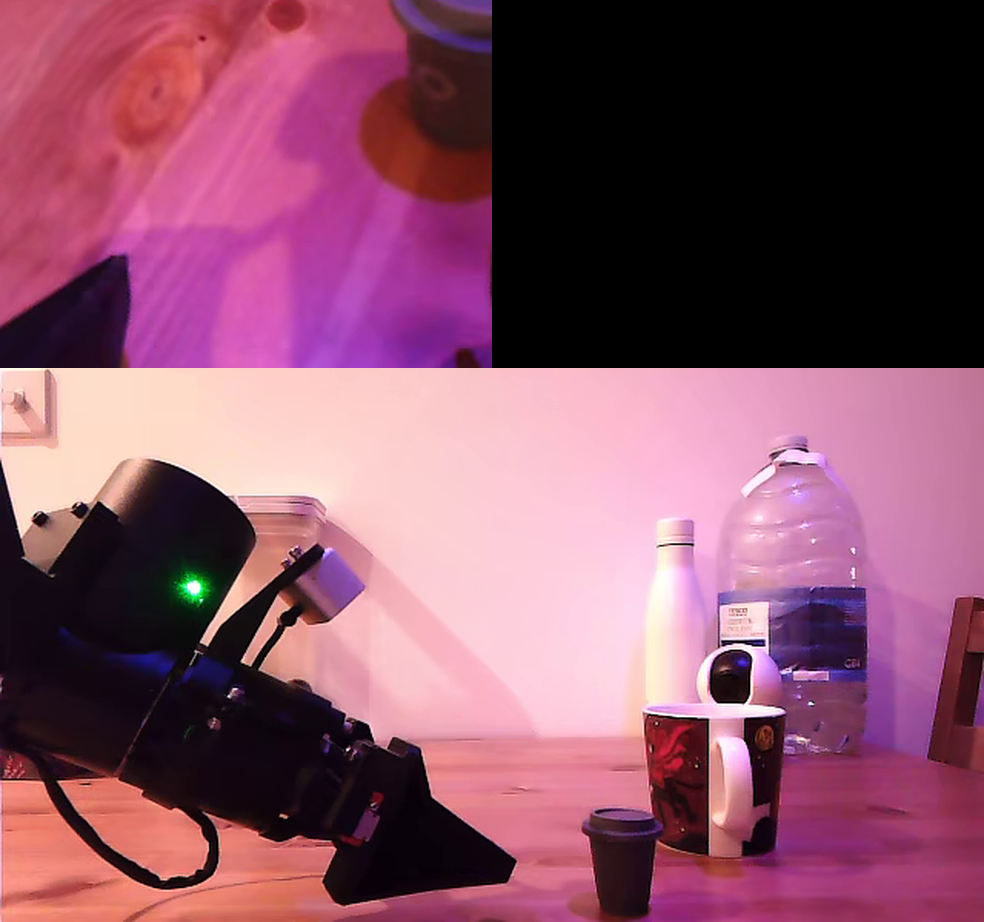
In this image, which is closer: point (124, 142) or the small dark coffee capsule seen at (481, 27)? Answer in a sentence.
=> Comparing how far point (124, 142) and the small dark coffee capsule seen at (481, 27) are from the camera, the nearer is the small dark coffee capsule seen at (481, 27).
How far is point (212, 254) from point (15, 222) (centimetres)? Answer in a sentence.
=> distance from point (212, 254) to point (15, 222) is roughly 4.3 cm
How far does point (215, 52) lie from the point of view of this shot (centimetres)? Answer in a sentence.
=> Point (215, 52) is at a depth of 20.2 cm.
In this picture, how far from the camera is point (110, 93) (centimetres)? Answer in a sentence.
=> From the viewpoint of this photo, point (110, 93) is 19.5 cm away.
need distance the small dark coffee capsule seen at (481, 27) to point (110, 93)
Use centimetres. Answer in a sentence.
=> The segment joining the small dark coffee capsule seen at (481, 27) and point (110, 93) has a length of 9.2 cm.
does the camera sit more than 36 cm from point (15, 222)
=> no
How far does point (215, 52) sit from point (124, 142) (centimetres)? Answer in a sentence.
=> A string stretched from point (124, 142) to point (215, 52) would measure 3.4 cm.
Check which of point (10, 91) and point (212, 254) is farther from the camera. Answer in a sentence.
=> Of point (10, 91) and point (212, 254), the more remote from the camera is point (10, 91).
